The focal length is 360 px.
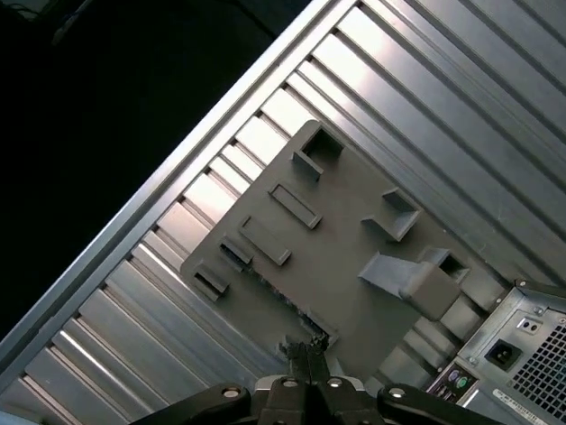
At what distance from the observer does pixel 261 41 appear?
1.20 metres

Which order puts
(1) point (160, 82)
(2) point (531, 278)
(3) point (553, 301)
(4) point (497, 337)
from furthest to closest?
1. (1) point (160, 82)
2. (2) point (531, 278)
3. (4) point (497, 337)
4. (3) point (553, 301)

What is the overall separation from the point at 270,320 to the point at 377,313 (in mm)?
108

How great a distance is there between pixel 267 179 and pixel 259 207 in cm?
3.0

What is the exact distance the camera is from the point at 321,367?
0.13 m

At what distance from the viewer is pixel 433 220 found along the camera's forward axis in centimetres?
37.1

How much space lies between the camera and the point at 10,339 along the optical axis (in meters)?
0.35

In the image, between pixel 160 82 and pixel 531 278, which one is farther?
pixel 160 82

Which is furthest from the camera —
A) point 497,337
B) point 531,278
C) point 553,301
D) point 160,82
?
point 160,82

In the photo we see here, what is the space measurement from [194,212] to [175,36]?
3.462ft

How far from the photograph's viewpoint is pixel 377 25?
37.9 centimetres

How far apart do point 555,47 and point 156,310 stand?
50.0 cm

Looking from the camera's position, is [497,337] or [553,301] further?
[497,337]

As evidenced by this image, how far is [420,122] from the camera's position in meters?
0.38

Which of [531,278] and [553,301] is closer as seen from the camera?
[553,301]

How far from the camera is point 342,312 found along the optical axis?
1.175 feet

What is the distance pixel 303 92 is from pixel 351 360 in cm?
27.9

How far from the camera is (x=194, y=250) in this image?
0.36 m

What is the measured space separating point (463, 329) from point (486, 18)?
0.33m

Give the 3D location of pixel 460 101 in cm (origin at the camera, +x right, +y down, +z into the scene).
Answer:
(18.7, -11.7, 37.6)

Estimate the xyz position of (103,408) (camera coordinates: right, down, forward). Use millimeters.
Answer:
(-181, 197, 353)

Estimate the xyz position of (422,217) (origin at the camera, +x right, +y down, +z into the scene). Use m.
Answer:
(0.143, 0.005, 0.366)

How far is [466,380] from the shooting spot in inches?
12.61
